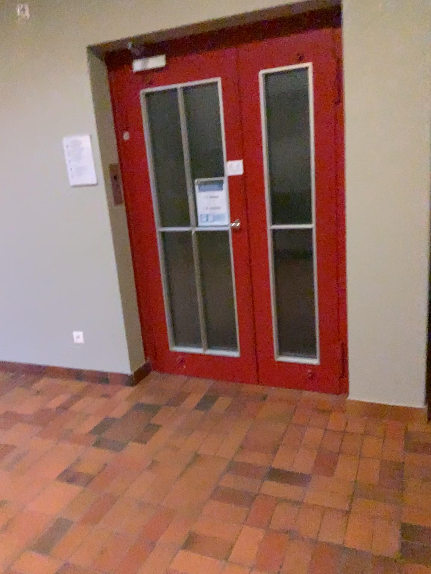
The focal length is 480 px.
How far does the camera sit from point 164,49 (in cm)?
286

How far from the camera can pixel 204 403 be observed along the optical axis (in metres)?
3.03

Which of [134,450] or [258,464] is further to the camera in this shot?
[134,450]

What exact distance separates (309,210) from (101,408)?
1.80 m

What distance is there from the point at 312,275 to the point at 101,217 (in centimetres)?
140

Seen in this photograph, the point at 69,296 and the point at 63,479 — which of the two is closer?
the point at 63,479

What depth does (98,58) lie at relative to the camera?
116 inches

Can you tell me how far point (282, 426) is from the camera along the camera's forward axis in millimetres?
2701

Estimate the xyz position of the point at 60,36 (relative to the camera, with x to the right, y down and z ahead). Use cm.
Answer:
(-93, -149, 289)

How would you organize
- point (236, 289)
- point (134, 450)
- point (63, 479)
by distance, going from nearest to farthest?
1. point (63, 479)
2. point (134, 450)
3. point (236, 289)

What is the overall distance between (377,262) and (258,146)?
0.96m

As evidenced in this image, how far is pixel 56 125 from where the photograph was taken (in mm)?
3068

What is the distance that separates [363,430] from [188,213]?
1.68m

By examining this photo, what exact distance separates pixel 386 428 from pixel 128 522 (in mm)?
1419

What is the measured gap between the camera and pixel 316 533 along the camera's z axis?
1.91m

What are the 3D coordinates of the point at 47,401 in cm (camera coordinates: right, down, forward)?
(-114, 82, 323)

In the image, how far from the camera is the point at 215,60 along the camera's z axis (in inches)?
109

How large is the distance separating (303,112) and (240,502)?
2.04m

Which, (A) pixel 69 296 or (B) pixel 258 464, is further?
(A) pixel 69 296

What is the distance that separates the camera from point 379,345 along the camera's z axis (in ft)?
8.60

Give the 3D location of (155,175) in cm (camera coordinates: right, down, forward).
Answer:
(-50, -88, 397)

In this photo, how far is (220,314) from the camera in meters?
3.25

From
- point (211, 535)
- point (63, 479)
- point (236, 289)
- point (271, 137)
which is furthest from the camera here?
point (236, 289)
